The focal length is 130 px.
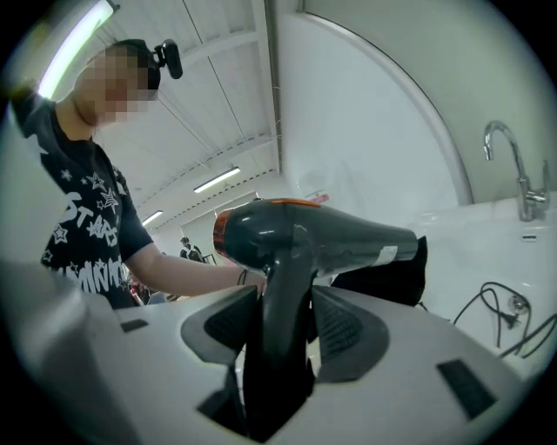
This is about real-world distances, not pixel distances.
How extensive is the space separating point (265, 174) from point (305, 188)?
3699 mm

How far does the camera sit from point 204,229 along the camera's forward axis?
4.248 metres

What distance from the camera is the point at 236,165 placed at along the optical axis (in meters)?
3.210

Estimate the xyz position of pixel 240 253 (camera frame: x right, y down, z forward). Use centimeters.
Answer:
(-3.4, 2.7, 10.3)

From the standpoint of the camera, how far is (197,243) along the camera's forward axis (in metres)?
4.182

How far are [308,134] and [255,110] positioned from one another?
48.88 inches

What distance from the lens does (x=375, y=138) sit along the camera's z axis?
549 mm

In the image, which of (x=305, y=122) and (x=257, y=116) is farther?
(x=257, y=116)

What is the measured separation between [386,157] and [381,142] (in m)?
0.086

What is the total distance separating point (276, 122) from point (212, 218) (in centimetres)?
364.5

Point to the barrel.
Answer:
(321,235)

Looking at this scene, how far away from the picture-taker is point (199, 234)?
4.223m

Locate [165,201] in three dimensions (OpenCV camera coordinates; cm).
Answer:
(-319.0, -52.1, 288.8)

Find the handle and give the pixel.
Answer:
[282,296]

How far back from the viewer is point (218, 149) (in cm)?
233.4

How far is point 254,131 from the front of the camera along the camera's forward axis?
7.552 ft

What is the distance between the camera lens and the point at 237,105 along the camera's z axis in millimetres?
1568

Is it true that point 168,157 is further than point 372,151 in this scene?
Yes

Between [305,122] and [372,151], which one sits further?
[305,122]
